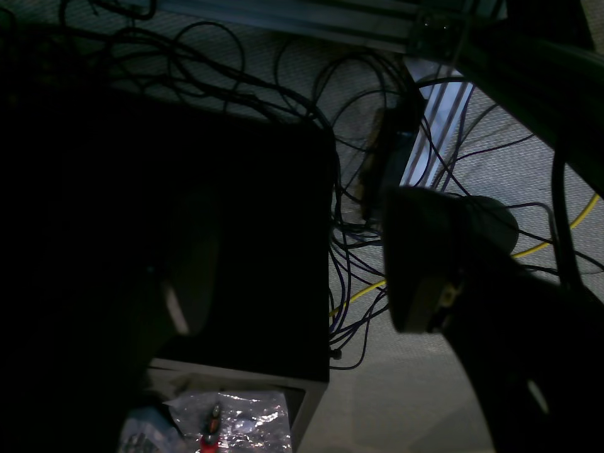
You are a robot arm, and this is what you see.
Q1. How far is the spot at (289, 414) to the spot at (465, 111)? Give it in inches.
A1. 22.5 inches

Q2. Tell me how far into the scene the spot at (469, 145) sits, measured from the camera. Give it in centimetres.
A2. 64.7 centimetres

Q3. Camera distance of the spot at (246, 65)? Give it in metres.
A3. 0.582 metres

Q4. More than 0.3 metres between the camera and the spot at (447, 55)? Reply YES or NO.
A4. YES

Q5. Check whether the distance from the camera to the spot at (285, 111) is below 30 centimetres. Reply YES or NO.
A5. NO

